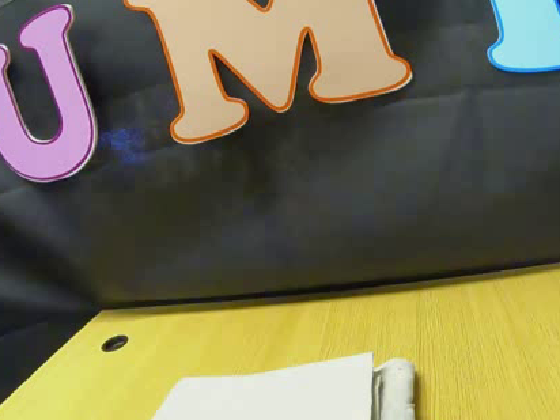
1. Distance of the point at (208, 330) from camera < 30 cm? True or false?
False.
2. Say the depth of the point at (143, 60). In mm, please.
635 mm.
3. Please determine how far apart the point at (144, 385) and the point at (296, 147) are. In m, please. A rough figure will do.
0.47 m.
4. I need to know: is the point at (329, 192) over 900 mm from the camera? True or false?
False.
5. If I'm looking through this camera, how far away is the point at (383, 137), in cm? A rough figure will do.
62 cm.
